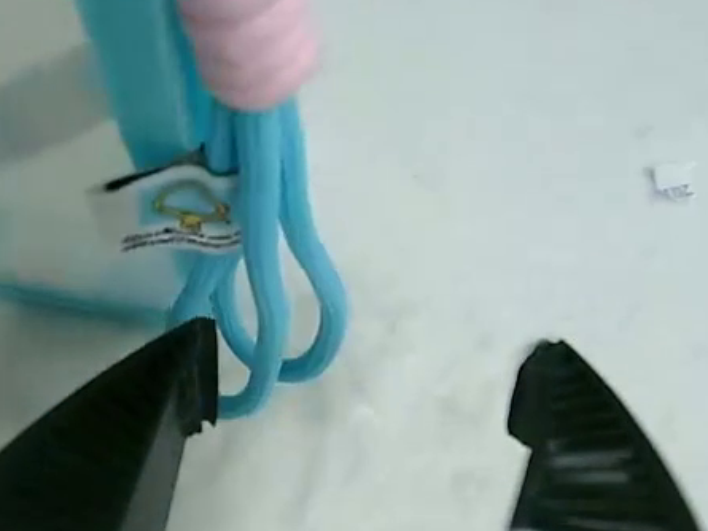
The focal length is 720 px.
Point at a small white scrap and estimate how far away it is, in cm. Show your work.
Location: (673, 178)
Edge pixels: (649, 182), (692, 182)
Apparent size = 692 - 649 = 43 px
True size ≈ 1.4 cm
Distance from the camera = focal length × true size / apparent size = 720 × 1.4 / 43 = 23.4 cm
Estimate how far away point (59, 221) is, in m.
0.22
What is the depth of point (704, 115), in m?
0.25
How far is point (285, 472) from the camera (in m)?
0.18
